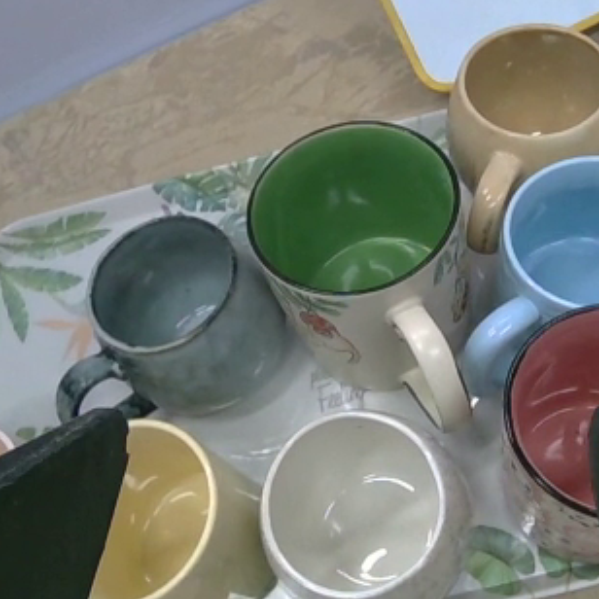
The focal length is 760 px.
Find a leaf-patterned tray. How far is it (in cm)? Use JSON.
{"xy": [26, 329], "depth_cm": 48.7}
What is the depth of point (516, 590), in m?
0.369
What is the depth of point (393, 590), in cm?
29.8
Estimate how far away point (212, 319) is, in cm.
36.1
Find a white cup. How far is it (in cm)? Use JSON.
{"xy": [368, 514], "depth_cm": 38.9}
